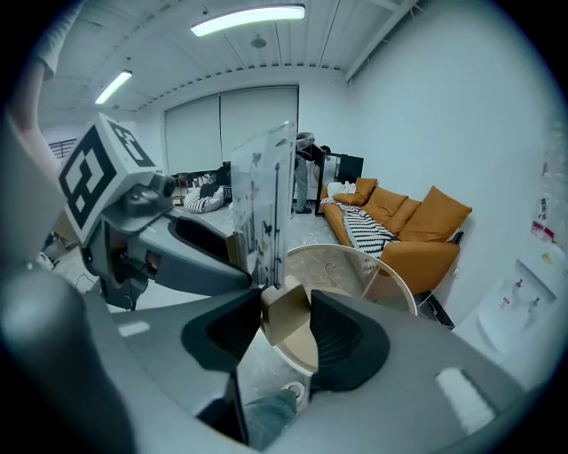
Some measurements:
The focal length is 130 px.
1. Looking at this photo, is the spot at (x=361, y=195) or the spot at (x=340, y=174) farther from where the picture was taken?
The spot at (x=340, y=174).
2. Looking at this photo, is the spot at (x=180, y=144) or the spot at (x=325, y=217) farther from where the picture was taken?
The spot at (x=180, y=144).
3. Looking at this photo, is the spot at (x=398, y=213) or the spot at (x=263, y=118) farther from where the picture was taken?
The spot at (x=263, y=118).
